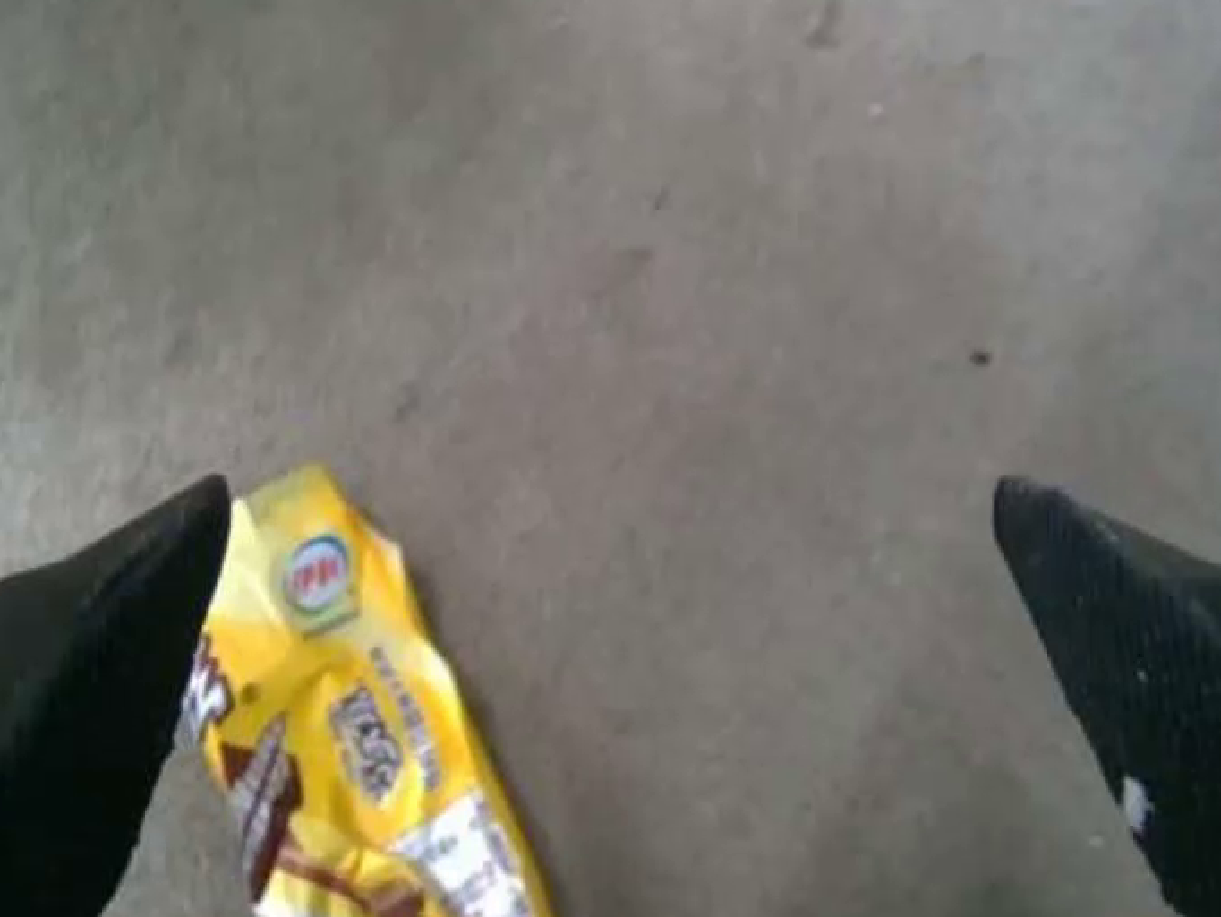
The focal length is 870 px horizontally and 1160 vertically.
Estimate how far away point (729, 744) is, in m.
0.25
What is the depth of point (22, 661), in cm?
8.2
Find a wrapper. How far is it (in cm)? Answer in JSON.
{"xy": [369, 785], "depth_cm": 23.9}
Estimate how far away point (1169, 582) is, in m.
0.09
